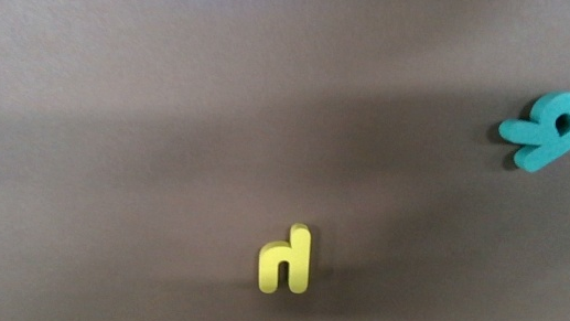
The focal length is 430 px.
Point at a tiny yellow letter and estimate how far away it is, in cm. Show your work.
Location: (287, 259)
Endpoints: (258, 258), (310, 258)
Span in the image = 310 - 258 = 52 px
Actual span ~ 2.4 cm
Distance = focal length * actual span / span in the image = 430 * 2.4 / 52 = 19.8 cm
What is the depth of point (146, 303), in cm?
21.3
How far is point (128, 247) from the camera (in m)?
0.203
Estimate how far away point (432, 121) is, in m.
0.189
